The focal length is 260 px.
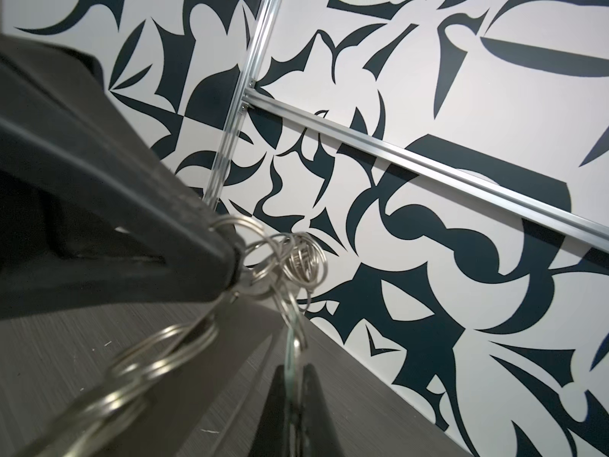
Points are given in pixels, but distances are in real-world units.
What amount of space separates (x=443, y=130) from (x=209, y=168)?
1.988 feet

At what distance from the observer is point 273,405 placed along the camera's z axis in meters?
0.071

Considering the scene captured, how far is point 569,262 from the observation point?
43.7cm

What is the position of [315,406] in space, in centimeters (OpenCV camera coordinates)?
(0.3, 4.6, 7.1)

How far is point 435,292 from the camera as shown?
53.1cm

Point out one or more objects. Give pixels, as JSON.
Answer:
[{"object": "keyring", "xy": [159, 352]}, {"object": "pale tag", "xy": [290, 352]}]

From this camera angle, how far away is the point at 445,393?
1.720 feet

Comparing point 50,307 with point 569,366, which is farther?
point 569,366

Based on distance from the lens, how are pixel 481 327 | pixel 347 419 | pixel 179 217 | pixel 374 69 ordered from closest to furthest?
pixel 179 217 < pixel 347 419 < pixel 481 327 < pixel 374 69

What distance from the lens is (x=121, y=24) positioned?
1.497 feet

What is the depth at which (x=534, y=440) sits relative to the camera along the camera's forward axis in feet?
1.519

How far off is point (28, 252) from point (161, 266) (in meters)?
0.044

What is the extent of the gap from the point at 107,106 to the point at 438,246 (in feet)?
1.850

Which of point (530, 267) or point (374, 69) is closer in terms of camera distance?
point (530, 267)

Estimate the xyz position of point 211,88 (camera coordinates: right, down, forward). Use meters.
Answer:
(-0.240, -0.335, 0.649)

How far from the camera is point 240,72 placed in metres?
0.697

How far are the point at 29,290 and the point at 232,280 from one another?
5.6cm

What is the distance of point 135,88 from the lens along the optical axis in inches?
20.33
